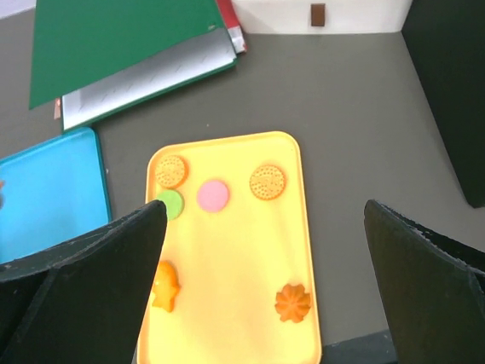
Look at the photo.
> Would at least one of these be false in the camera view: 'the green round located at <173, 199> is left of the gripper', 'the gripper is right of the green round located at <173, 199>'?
No.
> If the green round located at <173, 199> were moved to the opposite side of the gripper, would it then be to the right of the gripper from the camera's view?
Yes.
